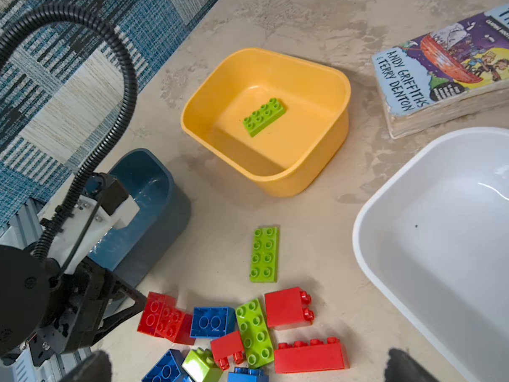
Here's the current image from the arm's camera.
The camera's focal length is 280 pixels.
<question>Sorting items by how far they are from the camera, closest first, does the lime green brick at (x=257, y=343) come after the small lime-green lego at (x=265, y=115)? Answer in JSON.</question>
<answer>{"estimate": "no"}</answer>
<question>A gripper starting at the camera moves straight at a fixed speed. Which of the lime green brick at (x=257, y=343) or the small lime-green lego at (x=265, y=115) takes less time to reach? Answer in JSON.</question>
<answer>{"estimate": "the lime green brick"}</answer>
